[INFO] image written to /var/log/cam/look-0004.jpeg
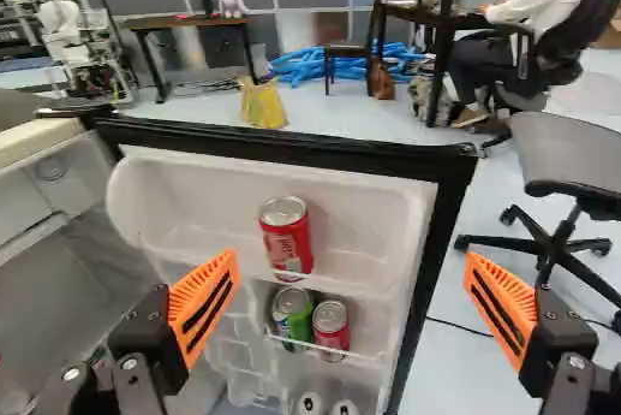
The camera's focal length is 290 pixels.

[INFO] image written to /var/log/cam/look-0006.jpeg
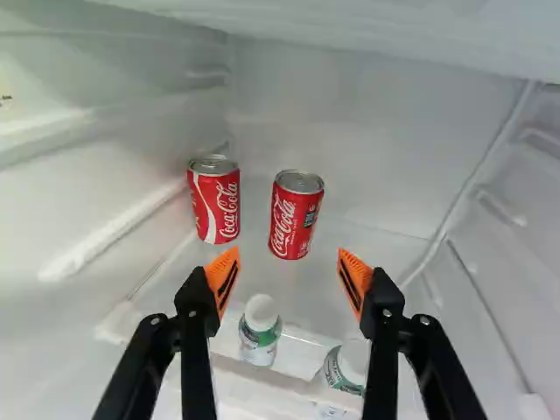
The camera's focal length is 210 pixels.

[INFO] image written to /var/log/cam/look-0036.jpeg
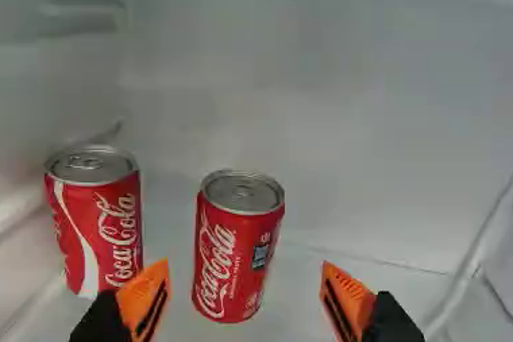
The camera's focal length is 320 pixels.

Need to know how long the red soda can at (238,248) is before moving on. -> 11.4 centimeters
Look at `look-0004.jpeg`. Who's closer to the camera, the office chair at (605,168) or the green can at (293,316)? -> The green can
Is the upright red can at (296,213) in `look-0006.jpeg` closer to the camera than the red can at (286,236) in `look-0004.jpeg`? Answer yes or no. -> Yes
